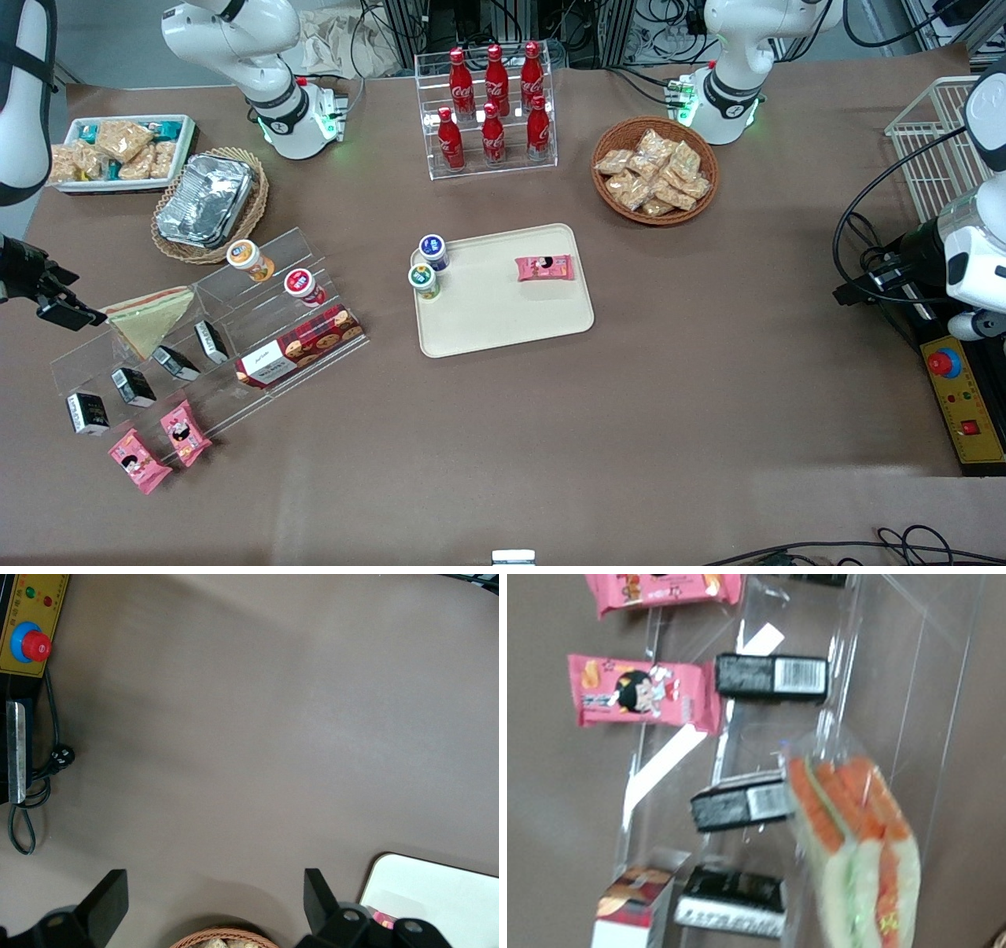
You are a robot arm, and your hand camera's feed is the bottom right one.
Pixel (649, 787) is at a depth of 20 inches.
The distance between the lens and the sandwich at pixel (858, 864) is 9 inches.
Measured in 3D, the distance from pixel (969, 902) to the sandwich at pixel (858, 864) is 12 inches.
The distance from pixel (704, 619) to pixel (851, 817) is 12 inches.
